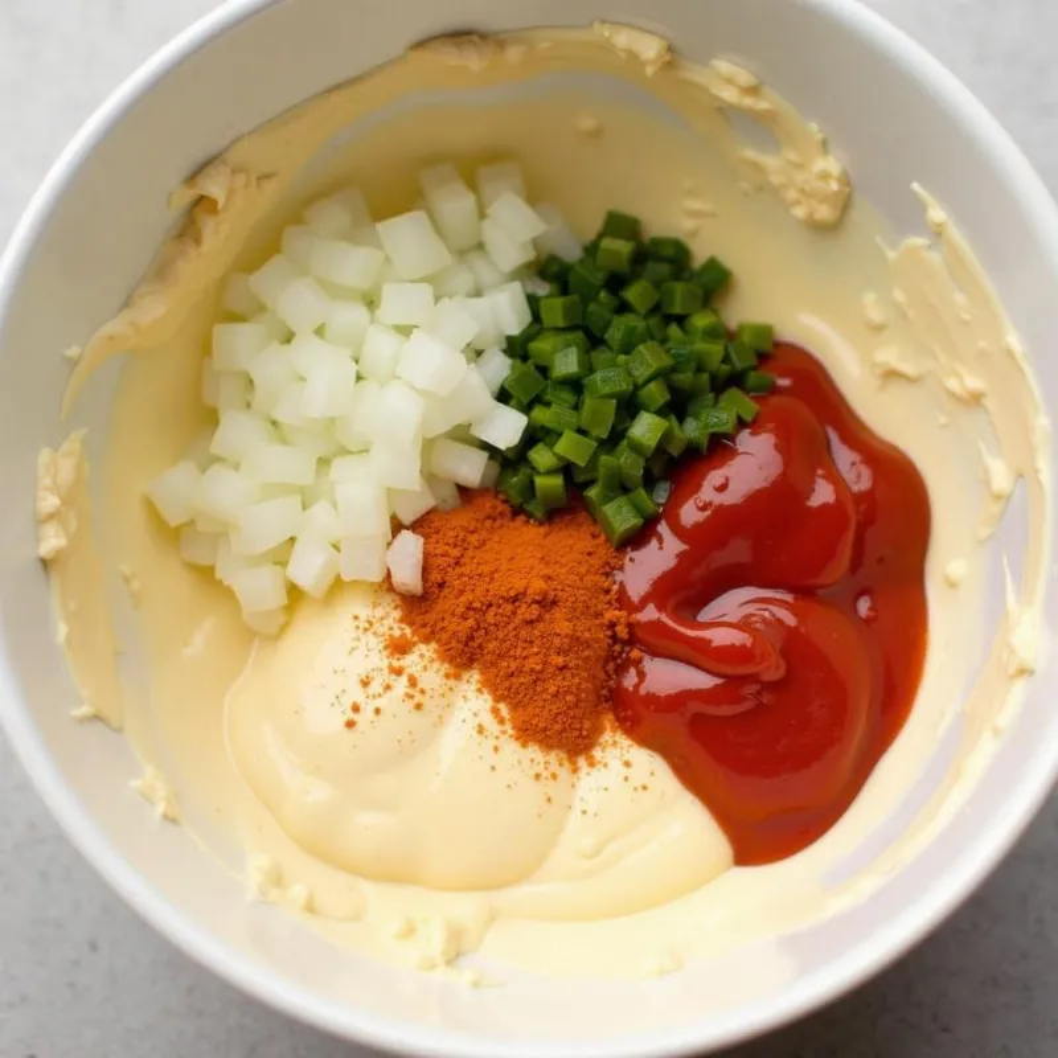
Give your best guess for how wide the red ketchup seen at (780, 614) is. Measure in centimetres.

~4.3 centimetres

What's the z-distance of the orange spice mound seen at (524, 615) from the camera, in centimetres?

~23.3 centimetres

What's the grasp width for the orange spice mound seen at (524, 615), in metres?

~0.038 metres

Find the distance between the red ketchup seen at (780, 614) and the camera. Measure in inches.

~9.4 inches

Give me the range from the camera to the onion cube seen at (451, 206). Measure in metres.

~0.244 metres

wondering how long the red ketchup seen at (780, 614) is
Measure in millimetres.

~71 millimetres

